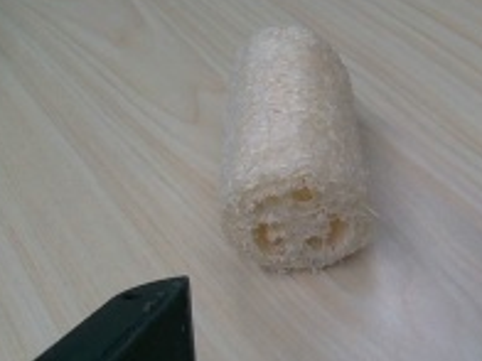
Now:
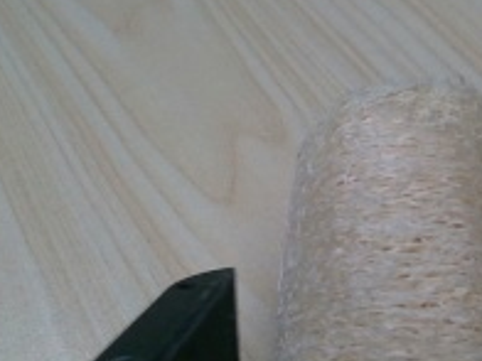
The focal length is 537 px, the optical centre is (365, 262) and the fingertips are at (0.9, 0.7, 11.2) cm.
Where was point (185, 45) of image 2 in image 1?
[161, 49]
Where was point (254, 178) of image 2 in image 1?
[208, 110]
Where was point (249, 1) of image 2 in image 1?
[199, 23]
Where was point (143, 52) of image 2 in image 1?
[135, 54]
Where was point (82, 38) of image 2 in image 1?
[94, 49]
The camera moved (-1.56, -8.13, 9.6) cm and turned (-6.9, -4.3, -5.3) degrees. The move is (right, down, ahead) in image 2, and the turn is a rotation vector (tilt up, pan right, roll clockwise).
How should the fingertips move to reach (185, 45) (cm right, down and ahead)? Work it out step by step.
Match in image 1: (161, 49)
Lens distortion: small
Without the rotation = (161, 49) rotated by (6.9, 4.3, 5.3) degrees = (219, -41)
Shift in y = -41 − 45 = -86 px
Pixels from centre = -41 − 262 = -303 px
Depth = (focal length × move down − pixels from centre × move ahead) ÷ shift = (537 × (-8.13) − (-303) × 9.6) ÷ (-86) = (-4365.81 − (-2908.8)) ÷ (-86) = -1457.01 ÷ (-86) = 16.9 cm
Right of the camera = (x − centre x) × depth ÷ focal length = (185 − 365) × 16.9 ÷ 537 = -5.7 cm
Down from the camera = (y − centre y) × depth ÷ focal length = (45 − 262) × 16.9 ÷ 537 = -6.8 cm
From the fingertips = (right, down, depth) − fingertips = (-5.7, -6.8, 16.9) − (0.9, 0.7, 11.2) = (-6.6, -7.5, 5.7) cm
Between the fingers? no
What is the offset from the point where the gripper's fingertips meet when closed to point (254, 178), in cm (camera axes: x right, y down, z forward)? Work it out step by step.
Match in image 1: (208, 110)
Lens distortion: small
Without the rotation = (208, 110) rotated by (6.9, 4.3, 5.3) degrees = (263, 28)
Shift in y = 28 − 178 = -150 px
Pixels from centre = 28 − 262 = -234 px
Depth = (focal length × move down − pixels from centre × move ahead) ÷ shift = (537 × (-8.13) − (-234) × 9.6) ÷ (-150) = (-4365.81 − (-2246.4)) ÷ (-150) = -2119.41 ÷ (-150) = 14.1 cm
Right of the camera = (x − centre x) × depth ÷ focal length = (254 − 365) × 14.1 ÷ 537 = -2.9 cm
Down from the camera = (y − centre y) × depth ÷ focal length = (178 − 262) × 14.1 ÷ 537 = -2.2 cm
From the fingertips = (right, down, depth) − fingertips = (-2.9, -2.2, 14.1) − (0.9, 0.7, 11.2) = (-3.8, -2.9, 2.9) cm
Between the fingers? no
